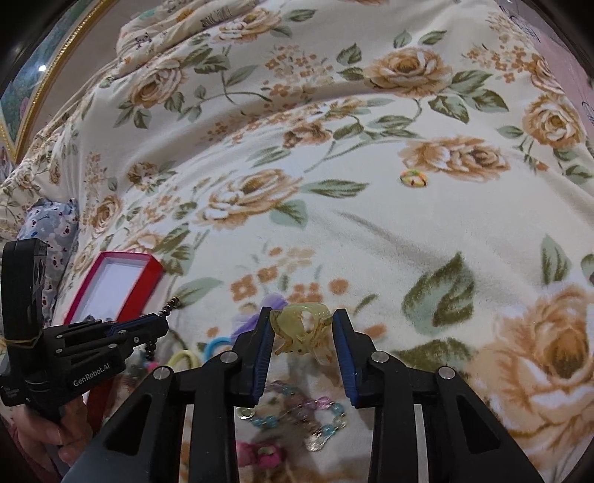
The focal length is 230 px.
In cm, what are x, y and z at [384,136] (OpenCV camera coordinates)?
(12.3, -17.6, 29.2)

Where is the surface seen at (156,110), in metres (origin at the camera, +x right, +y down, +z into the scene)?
(-0.355, -0.354, 0.392)

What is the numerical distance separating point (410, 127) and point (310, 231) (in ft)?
0.851

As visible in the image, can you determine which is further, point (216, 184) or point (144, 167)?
point (144, 167)

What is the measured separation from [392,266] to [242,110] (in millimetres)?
448

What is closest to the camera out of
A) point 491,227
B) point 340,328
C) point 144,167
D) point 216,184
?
point 340,328

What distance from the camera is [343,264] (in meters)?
0.178

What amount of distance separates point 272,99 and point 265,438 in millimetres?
529

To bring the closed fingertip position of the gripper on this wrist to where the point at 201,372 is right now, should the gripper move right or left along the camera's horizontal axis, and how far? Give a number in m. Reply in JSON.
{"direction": "left", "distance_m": 0.038}

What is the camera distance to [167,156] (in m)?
0.460

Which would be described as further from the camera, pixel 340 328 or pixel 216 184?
pixel 216 184

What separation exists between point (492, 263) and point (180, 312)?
11.24 inches

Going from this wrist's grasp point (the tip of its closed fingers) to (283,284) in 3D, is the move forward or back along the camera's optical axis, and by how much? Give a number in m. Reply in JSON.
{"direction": "forward", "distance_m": 0.058}

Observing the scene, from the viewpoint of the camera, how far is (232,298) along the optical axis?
0.642 ft

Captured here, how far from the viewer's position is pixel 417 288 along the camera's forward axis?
146mm

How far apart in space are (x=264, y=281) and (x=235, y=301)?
32mm

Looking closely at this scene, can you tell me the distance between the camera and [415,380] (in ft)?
0.212

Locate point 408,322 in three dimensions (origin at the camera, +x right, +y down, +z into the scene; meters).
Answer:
(0.070, 0.045, 0.133)

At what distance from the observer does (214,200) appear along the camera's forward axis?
316mm

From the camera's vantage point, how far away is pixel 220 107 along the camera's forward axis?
405 millimetres

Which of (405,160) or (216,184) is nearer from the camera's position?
(405,160)

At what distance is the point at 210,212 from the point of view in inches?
11.85

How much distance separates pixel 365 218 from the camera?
19.5 centimetres

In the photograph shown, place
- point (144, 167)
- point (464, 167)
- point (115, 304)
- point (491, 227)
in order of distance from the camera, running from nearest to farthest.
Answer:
1. point (491, 227)
2. point (464, 167)
3. point (115, 304)
4. point (144, 167)

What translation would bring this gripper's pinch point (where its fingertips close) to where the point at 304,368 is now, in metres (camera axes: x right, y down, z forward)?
(0.001, 0.037, 0.007)

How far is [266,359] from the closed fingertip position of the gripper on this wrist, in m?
0.044

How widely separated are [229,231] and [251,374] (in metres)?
0.207
